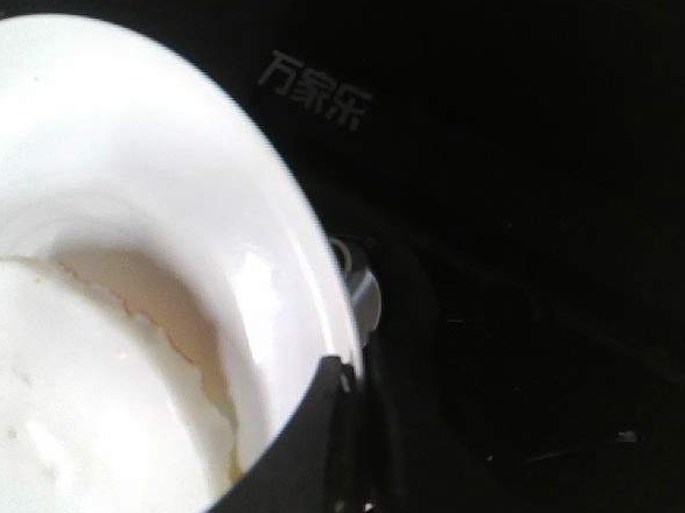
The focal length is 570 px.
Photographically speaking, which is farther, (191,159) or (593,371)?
(593,371)

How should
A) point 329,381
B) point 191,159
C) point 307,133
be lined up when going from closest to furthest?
point 329,381 → point 191,159 → point 307,133

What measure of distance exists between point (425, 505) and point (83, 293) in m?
0.105

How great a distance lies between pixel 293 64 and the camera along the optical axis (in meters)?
0.209

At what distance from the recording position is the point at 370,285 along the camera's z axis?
0.606 feet

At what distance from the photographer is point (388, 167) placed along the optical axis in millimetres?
201

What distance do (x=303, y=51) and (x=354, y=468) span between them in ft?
0.534

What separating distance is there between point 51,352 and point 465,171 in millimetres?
136

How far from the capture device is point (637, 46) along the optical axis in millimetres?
190

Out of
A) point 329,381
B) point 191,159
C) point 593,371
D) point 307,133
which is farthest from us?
point 307,133

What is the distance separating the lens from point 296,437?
0.083 metres

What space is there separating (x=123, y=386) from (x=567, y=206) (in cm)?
14.5

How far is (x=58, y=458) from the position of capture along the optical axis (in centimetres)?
14.2

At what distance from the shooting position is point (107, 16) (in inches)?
9.80

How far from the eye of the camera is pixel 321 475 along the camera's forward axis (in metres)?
0.074

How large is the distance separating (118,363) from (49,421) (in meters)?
0.025

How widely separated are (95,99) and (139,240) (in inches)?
1.40

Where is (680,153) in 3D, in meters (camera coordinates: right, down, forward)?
(0.109, -0.033, 0.184)

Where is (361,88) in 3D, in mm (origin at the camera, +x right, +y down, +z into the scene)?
(7, -59, 201)

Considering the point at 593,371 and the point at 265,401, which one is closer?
the point at 265,401

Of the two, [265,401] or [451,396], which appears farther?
[451,396]

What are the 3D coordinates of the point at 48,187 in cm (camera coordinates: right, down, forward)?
(-7.7, -1.8, 15.3)

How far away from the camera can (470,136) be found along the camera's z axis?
0.645 ft
